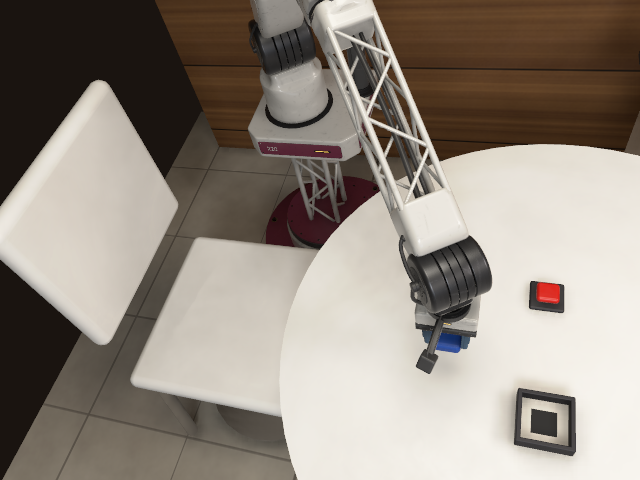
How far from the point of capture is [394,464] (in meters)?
0.970

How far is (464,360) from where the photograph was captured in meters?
1.060

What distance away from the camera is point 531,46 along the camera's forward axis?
1.855 m

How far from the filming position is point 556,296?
3.532 ft

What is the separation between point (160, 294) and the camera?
7.302 ft

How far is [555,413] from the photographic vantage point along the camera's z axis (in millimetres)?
965

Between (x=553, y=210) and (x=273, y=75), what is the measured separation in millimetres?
826

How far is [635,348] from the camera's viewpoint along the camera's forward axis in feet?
3.336

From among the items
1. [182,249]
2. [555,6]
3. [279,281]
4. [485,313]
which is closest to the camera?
[485,313]

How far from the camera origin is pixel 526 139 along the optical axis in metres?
2.183

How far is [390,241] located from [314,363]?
1.100 feet

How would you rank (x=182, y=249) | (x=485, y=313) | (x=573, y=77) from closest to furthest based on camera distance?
(x=485, y=313), (x=573, y=77), (x=182, y=249)

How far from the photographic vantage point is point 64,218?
1134 mm

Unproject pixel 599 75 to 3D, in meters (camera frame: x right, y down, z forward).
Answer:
(0.959, -0.565, 1.880)

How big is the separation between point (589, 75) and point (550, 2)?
32.1 cm

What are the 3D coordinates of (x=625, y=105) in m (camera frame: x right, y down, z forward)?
(1.087, -0.479, 1.948)

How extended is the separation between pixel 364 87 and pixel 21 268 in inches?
41.83

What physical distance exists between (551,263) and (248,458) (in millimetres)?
1155

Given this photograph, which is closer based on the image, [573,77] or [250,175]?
[573,77]

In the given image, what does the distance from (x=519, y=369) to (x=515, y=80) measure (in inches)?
50.99

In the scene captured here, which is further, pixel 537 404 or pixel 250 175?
pixel 250 175

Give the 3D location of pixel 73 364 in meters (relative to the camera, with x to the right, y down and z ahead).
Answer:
(-0.945, 0.477, 2.100)

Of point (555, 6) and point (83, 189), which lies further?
point (555, 6)
